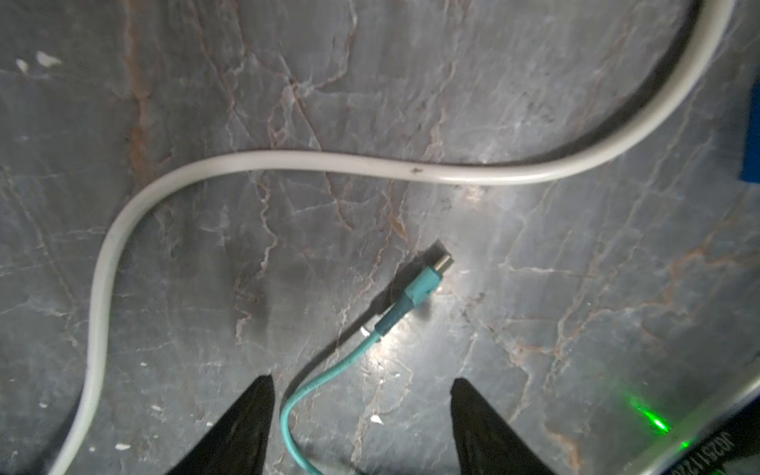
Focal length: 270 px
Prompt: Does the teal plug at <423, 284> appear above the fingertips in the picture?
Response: Yes.

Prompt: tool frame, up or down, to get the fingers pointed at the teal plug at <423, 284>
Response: Go up.

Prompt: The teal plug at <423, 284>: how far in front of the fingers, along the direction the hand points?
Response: 0.020 m or so.

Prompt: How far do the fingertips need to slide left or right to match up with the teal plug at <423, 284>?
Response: Roughly 0.021 m to the right.

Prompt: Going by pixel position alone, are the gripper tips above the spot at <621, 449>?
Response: Yes.

